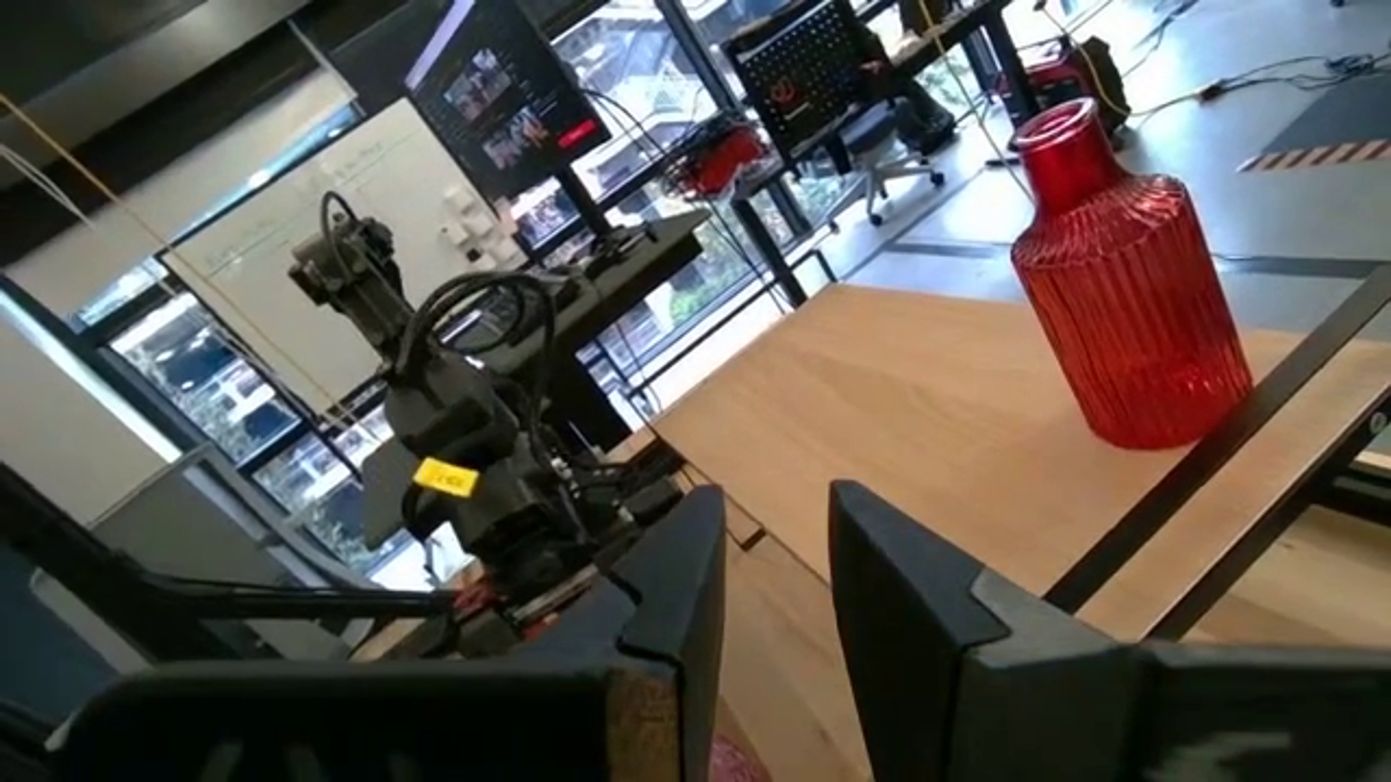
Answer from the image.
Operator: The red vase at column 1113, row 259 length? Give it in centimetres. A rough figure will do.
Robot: roughly 13 cm
